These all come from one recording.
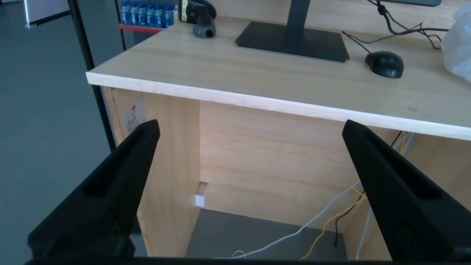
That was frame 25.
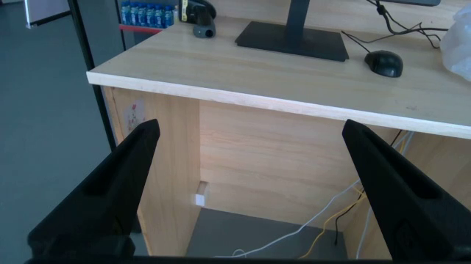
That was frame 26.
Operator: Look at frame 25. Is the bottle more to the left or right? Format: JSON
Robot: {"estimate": "left"}
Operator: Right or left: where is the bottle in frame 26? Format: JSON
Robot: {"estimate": "left"}
